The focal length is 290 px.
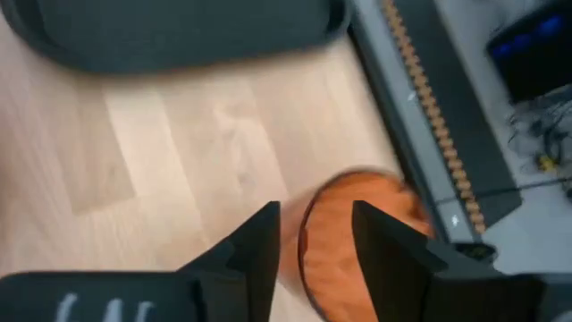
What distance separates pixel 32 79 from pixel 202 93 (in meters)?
0.138

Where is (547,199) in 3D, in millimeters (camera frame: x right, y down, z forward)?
(1781, 245, 1955)

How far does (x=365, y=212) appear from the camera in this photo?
0.305ft

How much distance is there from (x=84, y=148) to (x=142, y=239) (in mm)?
91

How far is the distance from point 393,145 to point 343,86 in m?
0.099

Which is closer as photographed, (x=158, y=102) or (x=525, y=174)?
(x=158, y=102)

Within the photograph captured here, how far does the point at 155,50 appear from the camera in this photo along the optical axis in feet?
0.925

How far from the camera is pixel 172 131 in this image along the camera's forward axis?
27.4 centimetres

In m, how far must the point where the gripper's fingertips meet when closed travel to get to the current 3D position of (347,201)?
0.033

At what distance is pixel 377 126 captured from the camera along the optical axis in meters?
0.369

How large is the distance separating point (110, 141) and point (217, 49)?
13.2 centimetres

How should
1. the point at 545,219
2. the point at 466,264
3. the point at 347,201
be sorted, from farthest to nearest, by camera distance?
the point at 545,219 > the point at 347,201 > the point at 466,264

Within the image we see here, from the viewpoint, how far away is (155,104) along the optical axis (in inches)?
10.75

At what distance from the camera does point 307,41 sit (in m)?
0.330

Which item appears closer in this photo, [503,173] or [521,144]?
[503,173]

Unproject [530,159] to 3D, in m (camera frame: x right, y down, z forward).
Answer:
(1.705, -0.024, 2.001)

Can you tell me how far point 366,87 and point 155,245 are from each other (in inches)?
11.95

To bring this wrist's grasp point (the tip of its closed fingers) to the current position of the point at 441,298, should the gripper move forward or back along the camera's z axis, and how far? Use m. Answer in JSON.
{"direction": "back", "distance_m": 0.056}

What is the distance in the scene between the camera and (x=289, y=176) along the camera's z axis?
31.1cm

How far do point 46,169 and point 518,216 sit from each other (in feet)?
7.561

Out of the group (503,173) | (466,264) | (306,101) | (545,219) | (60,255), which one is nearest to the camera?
(466,264)

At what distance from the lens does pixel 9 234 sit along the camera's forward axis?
0.215 m

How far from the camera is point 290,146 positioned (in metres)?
0.318

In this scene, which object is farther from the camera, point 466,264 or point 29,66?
point 29,66

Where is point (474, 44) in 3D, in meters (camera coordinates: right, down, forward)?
(1.213, -0.768, 1.852)

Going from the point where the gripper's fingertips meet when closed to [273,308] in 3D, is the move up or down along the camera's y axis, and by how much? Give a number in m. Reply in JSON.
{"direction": "down", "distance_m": 0.122}

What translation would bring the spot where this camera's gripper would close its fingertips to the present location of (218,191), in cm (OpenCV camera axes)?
(-7.6, 0.9, 17.1)
